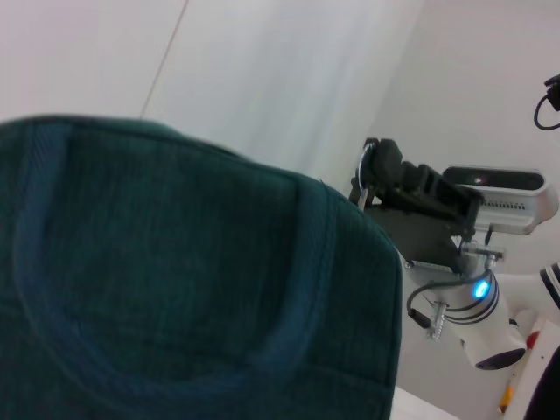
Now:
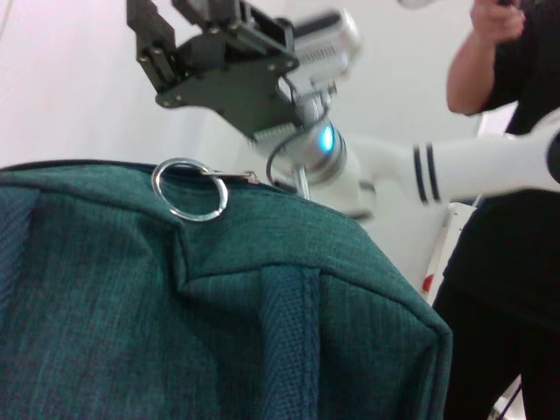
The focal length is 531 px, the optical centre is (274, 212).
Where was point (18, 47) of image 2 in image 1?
[179, 74]
